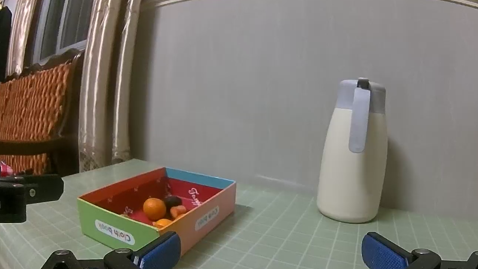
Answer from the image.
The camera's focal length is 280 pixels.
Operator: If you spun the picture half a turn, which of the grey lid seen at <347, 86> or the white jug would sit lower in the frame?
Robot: the grey lid
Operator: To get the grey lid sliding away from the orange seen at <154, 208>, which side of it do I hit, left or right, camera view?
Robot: left
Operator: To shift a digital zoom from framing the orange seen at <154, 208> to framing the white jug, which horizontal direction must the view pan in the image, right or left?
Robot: right
